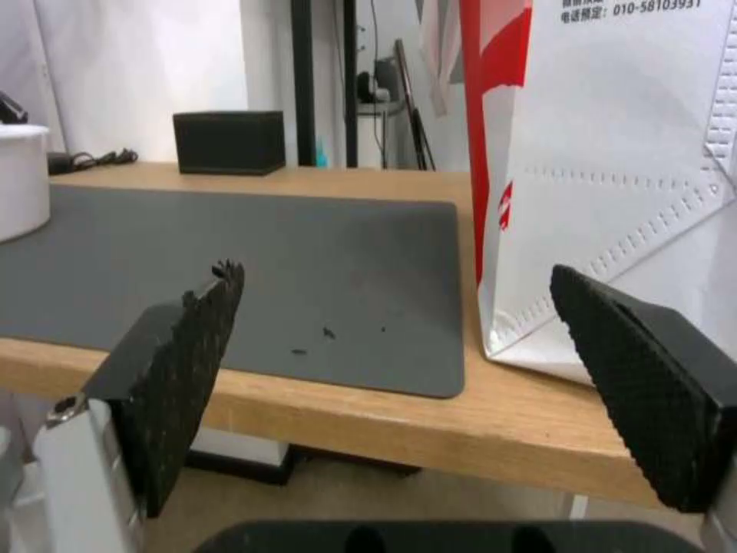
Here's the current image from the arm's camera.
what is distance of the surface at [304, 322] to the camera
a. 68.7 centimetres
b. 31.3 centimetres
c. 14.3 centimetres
b
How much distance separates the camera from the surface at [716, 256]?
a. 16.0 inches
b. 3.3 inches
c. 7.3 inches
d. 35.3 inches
c
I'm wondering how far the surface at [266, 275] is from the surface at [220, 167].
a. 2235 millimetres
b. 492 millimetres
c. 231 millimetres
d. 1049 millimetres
b
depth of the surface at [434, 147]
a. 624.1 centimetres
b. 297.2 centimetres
b
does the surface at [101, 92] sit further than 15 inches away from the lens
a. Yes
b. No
a
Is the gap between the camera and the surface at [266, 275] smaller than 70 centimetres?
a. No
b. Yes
b
